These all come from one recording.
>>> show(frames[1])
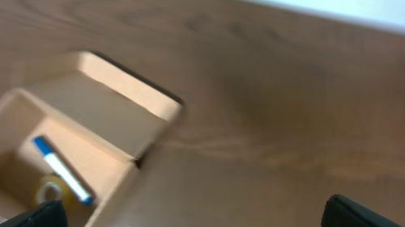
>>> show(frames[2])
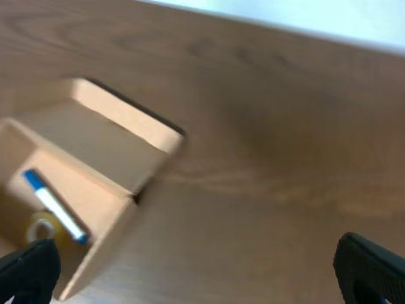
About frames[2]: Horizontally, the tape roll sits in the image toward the left.
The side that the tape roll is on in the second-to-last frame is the left.
